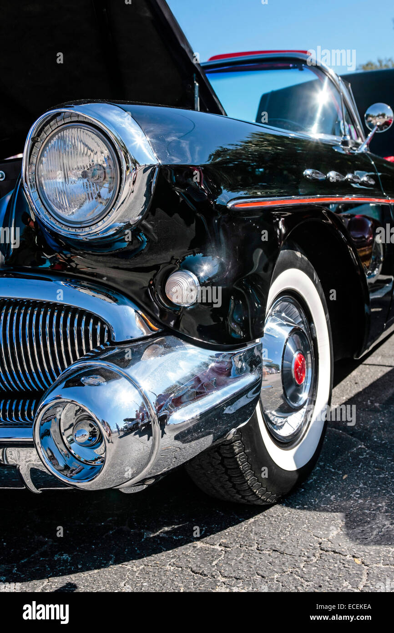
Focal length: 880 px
From one end to the other, the chrome hubcap is roughly 0.3 metres.
For the headlight lens, the width is 0.2 metres.
The maximum extent of the front wheel is roughly 0.6 metres.
